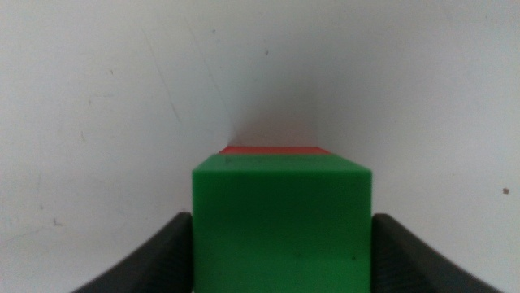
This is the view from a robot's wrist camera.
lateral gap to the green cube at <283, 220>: right 0.1 centimeters
